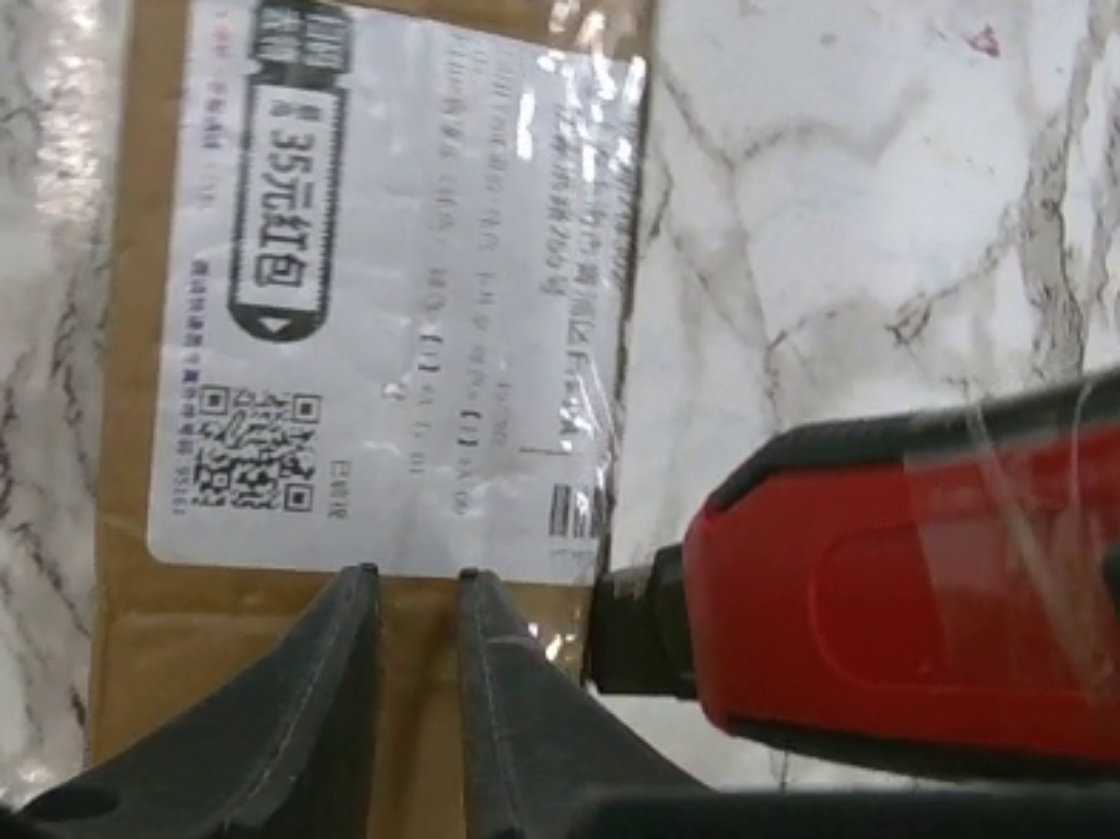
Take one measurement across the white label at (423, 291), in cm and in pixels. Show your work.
True span ≈ 6.2 cm
Edges: (170, 271), (621, 307)
Span in the image = √((621 − 170)² + (307 − 271)²) = 452 px
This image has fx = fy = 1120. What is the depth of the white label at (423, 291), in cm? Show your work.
Distance = focal length × true span ÷ span in the image = 1120 × 6.2 ÷ 452 = 15.4 cm
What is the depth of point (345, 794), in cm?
10.6
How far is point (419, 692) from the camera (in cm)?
15.5
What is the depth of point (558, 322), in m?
0.155
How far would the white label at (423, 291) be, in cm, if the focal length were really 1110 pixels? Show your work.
Distance = focal length × true span ÷ span in the image = 1110 × 6.2 ÷ 452 = 15.2 cm
